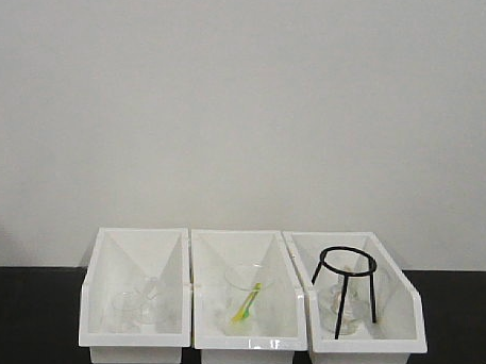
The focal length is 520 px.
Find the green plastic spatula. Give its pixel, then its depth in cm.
(245, 311), 82.2 cm
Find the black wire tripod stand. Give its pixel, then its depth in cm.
(320, 264), 88.8 cm
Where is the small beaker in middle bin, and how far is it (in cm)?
(239, 279), 90.3 cm
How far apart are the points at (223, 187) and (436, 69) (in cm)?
39.4
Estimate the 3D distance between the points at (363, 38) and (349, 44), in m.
0.023
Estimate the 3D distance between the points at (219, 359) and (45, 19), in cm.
58.4
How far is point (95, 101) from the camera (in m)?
0.871
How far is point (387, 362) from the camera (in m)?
0.744
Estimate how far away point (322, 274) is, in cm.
91.1
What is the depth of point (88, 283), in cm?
75.9
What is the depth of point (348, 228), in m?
0.963
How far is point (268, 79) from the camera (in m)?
0.853
